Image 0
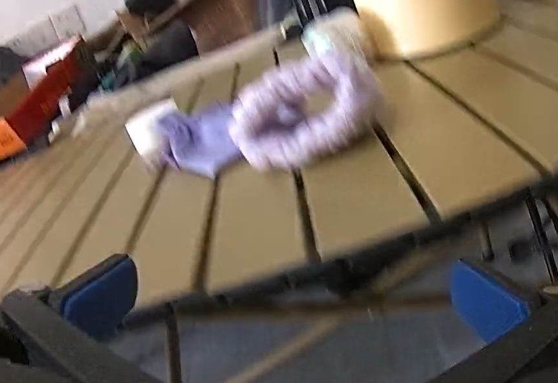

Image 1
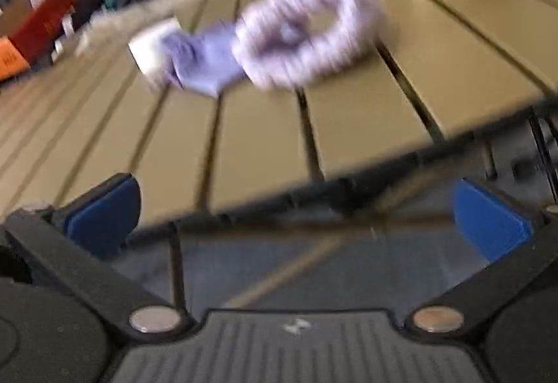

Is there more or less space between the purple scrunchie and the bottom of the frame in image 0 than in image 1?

less

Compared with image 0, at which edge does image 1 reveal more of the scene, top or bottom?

bottom

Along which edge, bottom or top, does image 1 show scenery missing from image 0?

bottom

